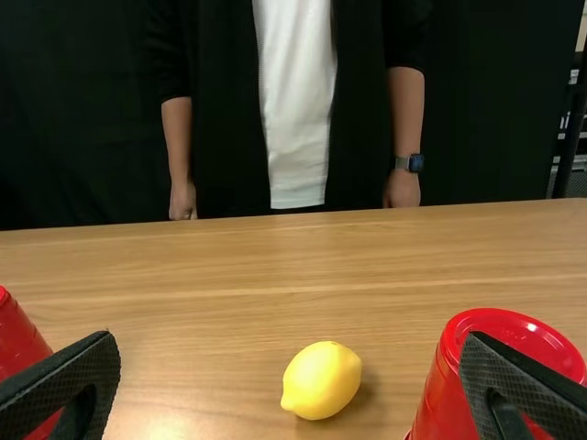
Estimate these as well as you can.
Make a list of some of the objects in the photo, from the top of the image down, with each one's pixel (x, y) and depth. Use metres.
1. smartwatch: [414, 163]; 0.669 m
2. yellow lemon: [322, 379]; 0.256 m
3. red plastic cup: [443, 412]; 0.177 m

